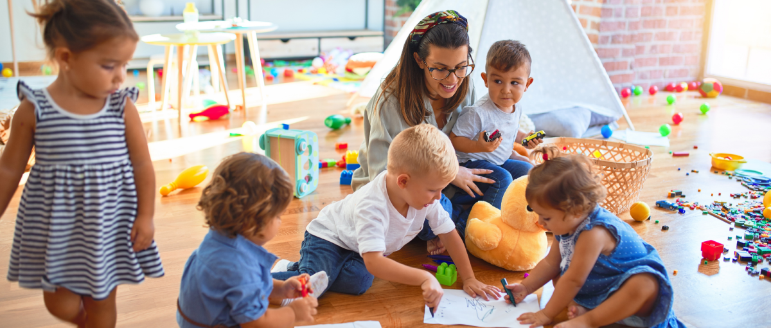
In camera coordinates, the spot at pixel (473, 139) has a depth of 2.6 m.
The camera sees the boy in white shirt near (389, 223) at a depth of 2.2 m.
The distance between the lens and the wicker basket near (612, 166) is 2.6 m.
Seen from the camera, the orange plastic toy near (186, 179) lies at a depth of 3.0 m.
From the camera's viewpoint, the closer of the spot at pixel (52, 33) and the woman with glasses near (425, 103) is the spot at pixel (52, 33).
By my estimate, the stuffed teddy bear near (506, 231) is 2.4 m from the camera.
In this image, the depth of the spot at pixel (69, 260) is roughly 1.8 m.
